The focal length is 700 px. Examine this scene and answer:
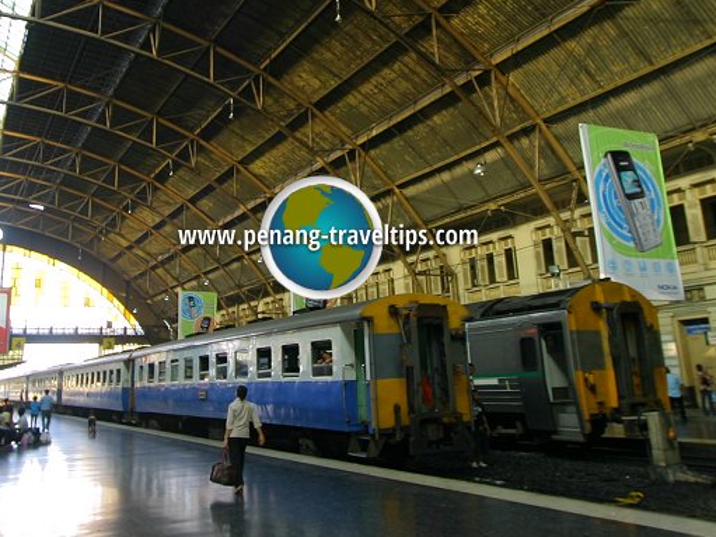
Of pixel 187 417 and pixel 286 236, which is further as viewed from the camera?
pixel 187 417

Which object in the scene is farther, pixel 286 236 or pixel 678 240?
pixel 678 240

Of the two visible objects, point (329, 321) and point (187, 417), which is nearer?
point (329, 321)

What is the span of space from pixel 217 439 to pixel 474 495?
12379 millimetres

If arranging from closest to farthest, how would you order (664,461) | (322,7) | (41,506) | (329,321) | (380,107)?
1. (41,506)
2. (664,461)
3. (329,321)
4. (322,7)
5. (380,107)

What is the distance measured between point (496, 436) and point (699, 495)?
7302 mm

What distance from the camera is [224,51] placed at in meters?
24.0

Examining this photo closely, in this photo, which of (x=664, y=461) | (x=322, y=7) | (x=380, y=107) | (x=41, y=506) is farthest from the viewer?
(x=380, y=107)

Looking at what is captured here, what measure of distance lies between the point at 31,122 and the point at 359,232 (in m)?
28.9

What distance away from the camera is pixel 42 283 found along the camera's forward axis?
55.1m

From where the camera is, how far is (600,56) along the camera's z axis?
20.1 meters

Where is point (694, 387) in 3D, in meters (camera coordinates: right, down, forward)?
(10.66, 3.63, 23.70)

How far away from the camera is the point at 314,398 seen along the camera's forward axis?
1411 cm

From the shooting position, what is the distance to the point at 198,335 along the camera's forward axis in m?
21.1

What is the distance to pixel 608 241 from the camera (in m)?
14.1

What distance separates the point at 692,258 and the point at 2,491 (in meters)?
20.9

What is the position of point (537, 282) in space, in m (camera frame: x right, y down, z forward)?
(7.02, 0.40, 28.40)

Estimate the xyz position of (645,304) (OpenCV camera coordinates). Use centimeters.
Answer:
(578, 65, 1476)

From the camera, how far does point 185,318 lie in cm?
3200

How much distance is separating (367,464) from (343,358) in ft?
6.43

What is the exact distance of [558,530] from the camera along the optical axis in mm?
7432

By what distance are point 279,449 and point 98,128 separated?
72.9 ft

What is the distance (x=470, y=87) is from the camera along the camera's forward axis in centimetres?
2323
